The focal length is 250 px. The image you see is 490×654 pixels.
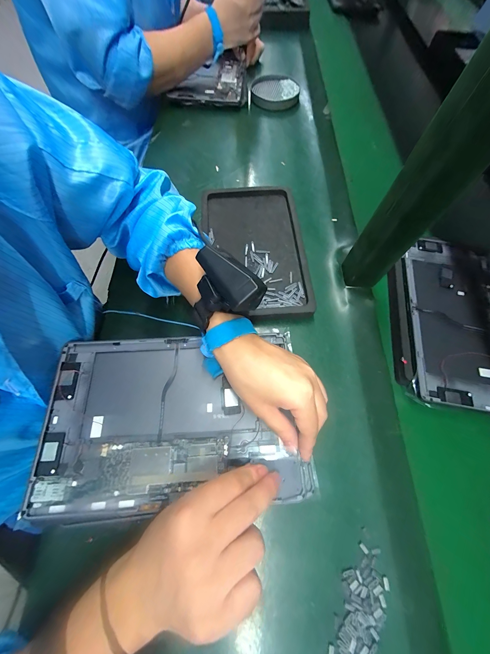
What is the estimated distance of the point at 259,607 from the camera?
0.750 ft

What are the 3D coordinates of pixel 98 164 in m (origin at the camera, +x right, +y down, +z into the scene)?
(-0.134, -0.148, 0.224)

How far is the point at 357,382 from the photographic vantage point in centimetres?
31.6

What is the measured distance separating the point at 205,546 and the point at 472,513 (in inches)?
11.95

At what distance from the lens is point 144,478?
0.23m

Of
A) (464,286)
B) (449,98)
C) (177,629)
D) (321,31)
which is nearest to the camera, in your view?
(177,629)

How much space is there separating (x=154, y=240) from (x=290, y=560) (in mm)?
346

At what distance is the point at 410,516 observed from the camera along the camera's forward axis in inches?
9.97

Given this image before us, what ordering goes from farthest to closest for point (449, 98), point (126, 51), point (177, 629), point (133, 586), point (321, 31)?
point (321, 31), point (126, 51), point (449, 98), point (133, 586), point (177, 629)

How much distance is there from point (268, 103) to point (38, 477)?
754 millimetres

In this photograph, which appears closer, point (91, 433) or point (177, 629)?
point (177, 629)

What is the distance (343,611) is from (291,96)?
33.13 inches

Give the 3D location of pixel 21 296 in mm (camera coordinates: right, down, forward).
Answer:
(-198, -27, 217)

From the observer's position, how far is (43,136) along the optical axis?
19.6cm

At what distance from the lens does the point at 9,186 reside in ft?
0.59

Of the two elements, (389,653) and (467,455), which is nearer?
(389,653)

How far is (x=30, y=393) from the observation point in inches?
9.31

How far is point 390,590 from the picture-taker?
23.1 cm

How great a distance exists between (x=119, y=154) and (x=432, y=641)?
0.54m

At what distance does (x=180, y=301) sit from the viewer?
35.3cm

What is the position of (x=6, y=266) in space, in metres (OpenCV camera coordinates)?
(-0.194, -0.049, 0.200)

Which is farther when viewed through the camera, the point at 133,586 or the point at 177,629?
the point at 133,586

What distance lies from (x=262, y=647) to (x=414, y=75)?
3.917 ft
